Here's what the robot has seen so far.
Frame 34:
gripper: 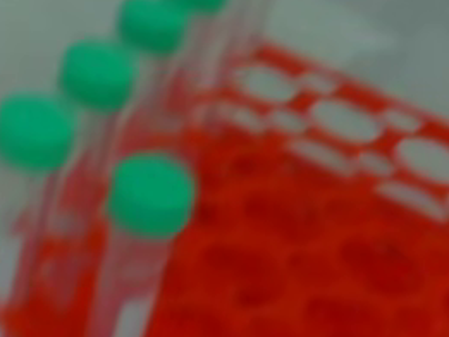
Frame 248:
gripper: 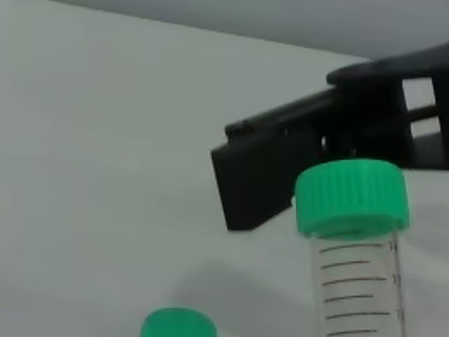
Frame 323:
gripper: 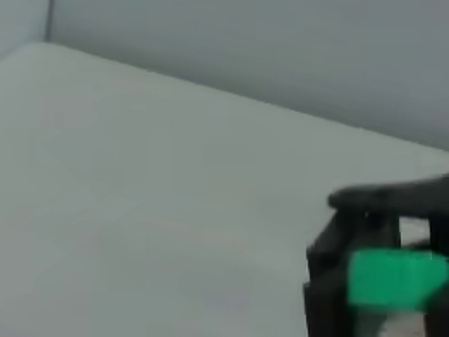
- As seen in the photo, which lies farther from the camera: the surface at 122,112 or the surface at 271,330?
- the surface at 122,112
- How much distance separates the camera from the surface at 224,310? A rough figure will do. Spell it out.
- fifty-seven centimetres
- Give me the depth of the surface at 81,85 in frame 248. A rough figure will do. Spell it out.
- sixty-eight centimetres
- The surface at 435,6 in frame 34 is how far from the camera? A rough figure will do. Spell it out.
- sixty-three centimetres
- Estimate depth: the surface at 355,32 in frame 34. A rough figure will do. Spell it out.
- fifty-eight centimetres
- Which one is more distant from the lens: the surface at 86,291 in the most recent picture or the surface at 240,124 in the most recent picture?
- the surface at 240,124 in the most recent picture
